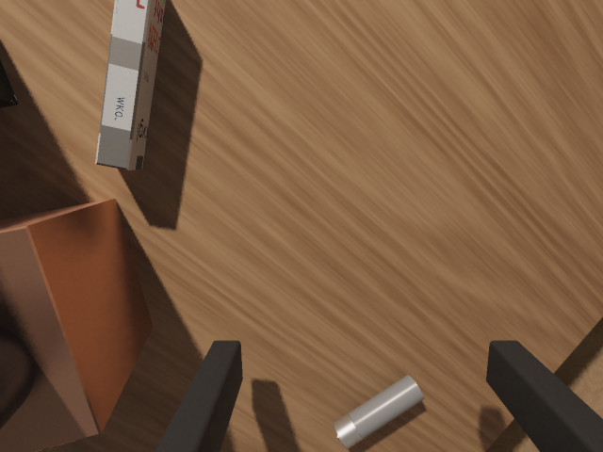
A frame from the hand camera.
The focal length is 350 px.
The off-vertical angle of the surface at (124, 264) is 0°.
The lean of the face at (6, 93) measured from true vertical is 0°.
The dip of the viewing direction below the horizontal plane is 75°.
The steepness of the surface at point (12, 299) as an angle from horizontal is 0°.
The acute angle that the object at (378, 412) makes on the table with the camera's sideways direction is 29°.
